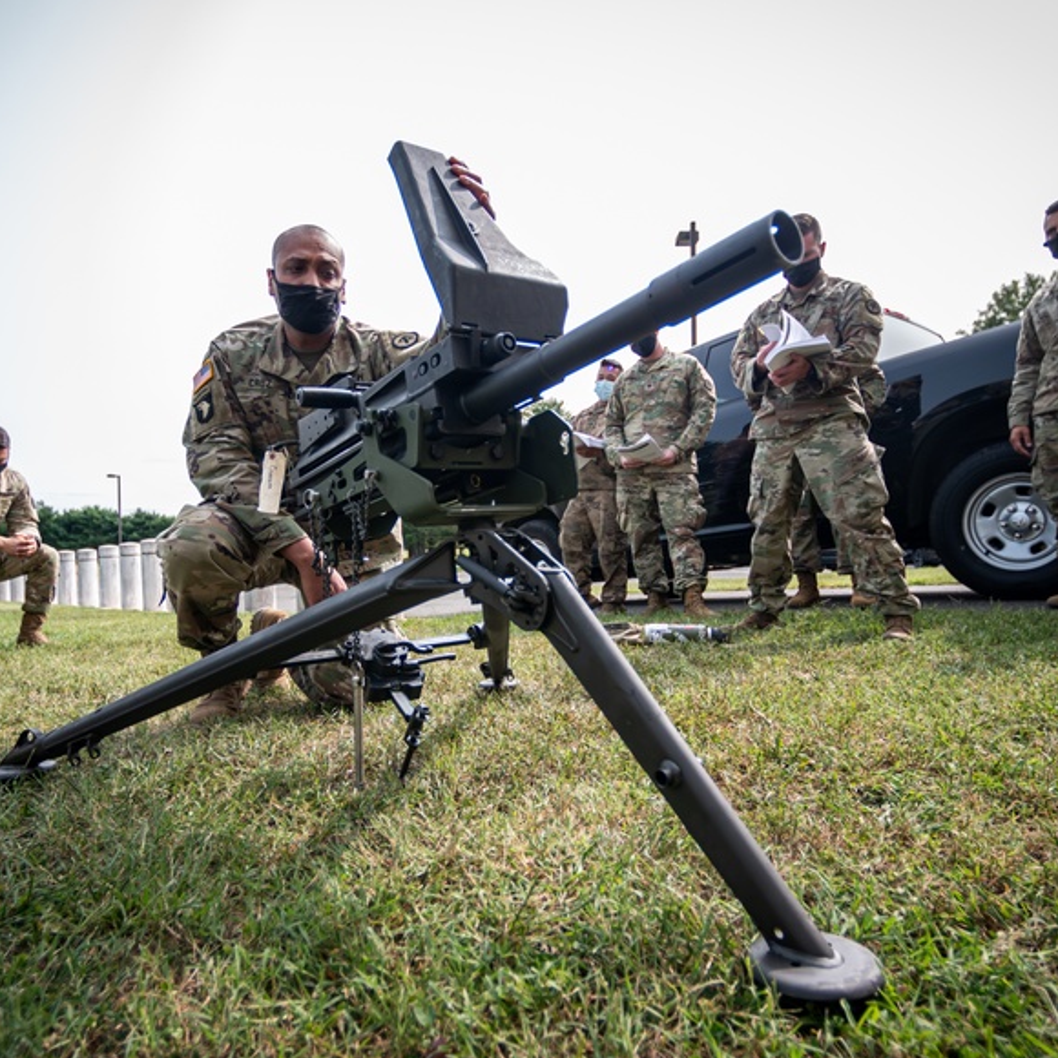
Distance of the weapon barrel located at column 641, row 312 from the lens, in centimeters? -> 83.6 cm
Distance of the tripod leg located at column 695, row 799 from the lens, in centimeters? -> 74.2 cm
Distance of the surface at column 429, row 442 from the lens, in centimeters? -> 100.2 cm
